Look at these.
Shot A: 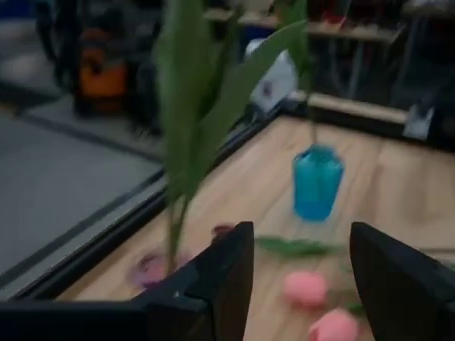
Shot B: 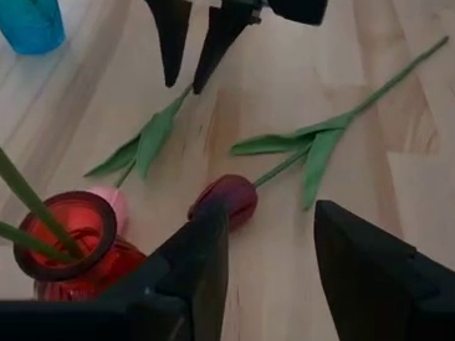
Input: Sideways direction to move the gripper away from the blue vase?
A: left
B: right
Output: B
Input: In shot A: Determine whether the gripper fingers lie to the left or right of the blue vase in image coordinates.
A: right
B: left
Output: B
